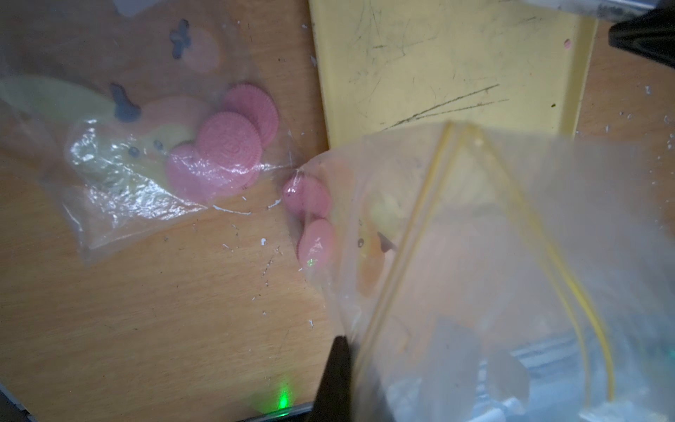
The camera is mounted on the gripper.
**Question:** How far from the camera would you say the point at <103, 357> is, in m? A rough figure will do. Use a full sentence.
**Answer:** The range from the camera to the point at <103, 357> is 0.23 meters.

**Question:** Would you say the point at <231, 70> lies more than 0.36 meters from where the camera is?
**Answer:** Nope.

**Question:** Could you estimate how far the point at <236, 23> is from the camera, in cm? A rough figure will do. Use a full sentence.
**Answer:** In this image, the depth of the point at <236, 23> is roughly 16 centimeters.

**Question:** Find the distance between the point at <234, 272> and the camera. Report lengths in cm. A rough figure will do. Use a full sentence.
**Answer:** The depth of the point at <234, 272> is 23 centimeters.

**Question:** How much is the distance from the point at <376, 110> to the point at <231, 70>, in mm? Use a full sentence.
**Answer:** Taking depth into account, the point at <376, 110> and the point at <231, 70> are 112 millimeters apart.

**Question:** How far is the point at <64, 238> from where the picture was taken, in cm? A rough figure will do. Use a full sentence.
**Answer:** Along the camera's viewing axis, the point at <64, 238> is 19 centimeters out.

